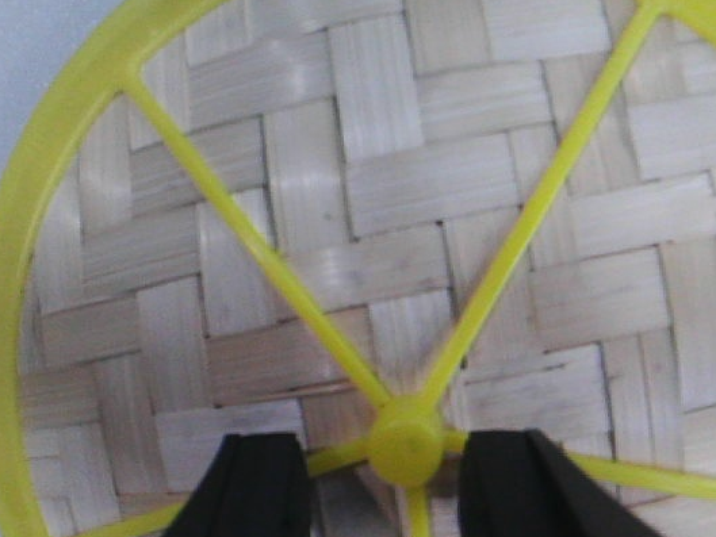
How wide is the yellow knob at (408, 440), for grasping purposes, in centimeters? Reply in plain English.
The width across the yellow knob at (408, 440) works out to 1.4cm.
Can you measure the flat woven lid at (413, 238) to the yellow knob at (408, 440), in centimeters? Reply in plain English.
Taking depth into account, the flat woven lid at (413, 238) and the yellow knob at (408, 440) are 4.0cm apart.
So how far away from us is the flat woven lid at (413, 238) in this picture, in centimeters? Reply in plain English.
The camera is separated from the flat woven lid at (413, 238) by 13.4cm.
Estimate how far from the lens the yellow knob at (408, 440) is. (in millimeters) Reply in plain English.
The range from the camera to the yellow knob at (408, 440) is 122mm.
